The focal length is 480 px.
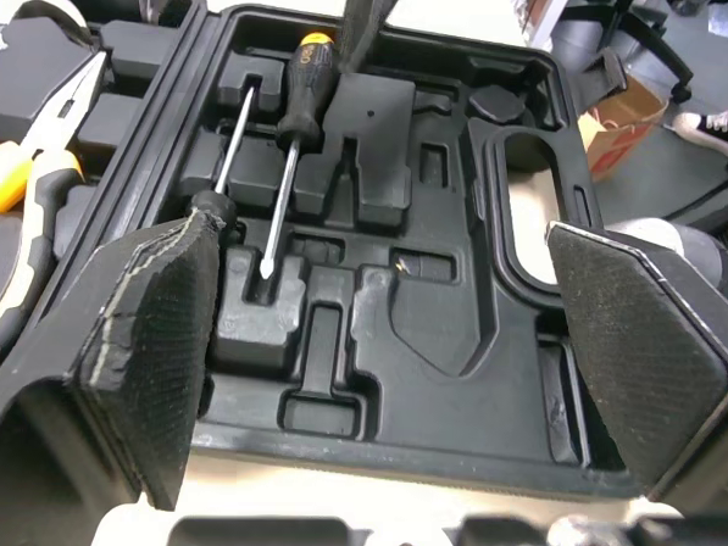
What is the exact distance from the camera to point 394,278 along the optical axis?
0.20 metres

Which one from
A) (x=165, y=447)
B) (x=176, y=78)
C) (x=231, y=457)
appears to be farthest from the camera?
(x=176, y=78)

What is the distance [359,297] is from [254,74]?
133mm

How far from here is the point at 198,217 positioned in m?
0.09

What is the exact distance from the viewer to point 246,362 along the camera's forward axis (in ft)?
0.57

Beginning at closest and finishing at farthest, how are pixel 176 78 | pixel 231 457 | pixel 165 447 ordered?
pixel 165 447 < pixel 231 457 < pixel 176 78

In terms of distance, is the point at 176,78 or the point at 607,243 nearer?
the point at 607,243

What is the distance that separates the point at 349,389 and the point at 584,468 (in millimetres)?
83

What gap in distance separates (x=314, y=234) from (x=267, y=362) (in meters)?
0.07

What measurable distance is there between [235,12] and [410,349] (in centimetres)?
20.4

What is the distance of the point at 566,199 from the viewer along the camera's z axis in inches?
9.00

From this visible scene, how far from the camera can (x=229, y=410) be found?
0.16 meters

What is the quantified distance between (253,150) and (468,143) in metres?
0.11

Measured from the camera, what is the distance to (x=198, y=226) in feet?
0.28

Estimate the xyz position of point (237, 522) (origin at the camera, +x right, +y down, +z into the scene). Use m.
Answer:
(-0.013, 0.025, 0.048)

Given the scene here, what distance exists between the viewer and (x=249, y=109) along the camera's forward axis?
0.23 metres

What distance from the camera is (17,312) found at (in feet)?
0.51

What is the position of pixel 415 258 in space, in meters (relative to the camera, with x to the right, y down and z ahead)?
(0.023, -0.006, 0.216)

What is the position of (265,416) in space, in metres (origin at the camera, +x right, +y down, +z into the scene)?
(-0.034, 0.049, 0.163)

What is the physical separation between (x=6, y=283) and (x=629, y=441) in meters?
0.20

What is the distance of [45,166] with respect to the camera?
0.19m

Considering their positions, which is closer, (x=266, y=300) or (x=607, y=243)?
(x=607, y=243)

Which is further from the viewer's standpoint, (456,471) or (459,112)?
(459,112)
